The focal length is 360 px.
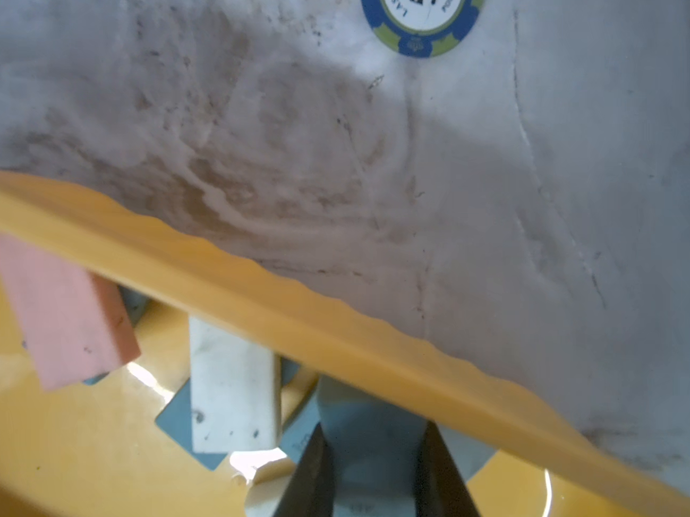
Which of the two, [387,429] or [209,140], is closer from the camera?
[387,429]

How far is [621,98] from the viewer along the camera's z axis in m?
0.11

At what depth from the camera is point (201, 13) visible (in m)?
0.12

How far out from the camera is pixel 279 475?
0.440 feet

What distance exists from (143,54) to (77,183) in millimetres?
46

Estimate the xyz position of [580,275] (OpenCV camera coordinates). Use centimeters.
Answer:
(8.3, 0.5, 12.0)

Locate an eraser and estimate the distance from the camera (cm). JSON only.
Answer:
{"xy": [371, 472], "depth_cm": 8.6}

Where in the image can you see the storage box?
(260, 283)

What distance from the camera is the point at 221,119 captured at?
0.12 meters

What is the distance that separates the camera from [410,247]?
12.2cm

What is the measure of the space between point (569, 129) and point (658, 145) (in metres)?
0.03

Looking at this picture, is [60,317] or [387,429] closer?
[387,429]

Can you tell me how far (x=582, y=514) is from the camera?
0.12 m

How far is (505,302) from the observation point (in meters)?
0.12

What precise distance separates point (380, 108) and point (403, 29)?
0.079ft

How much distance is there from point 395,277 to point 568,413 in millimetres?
80

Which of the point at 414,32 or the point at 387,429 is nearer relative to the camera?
the point at 387,429

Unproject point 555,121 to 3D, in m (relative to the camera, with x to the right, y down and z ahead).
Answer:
(0.071, -0.043, 0.113)

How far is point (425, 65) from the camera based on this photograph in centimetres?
11.3
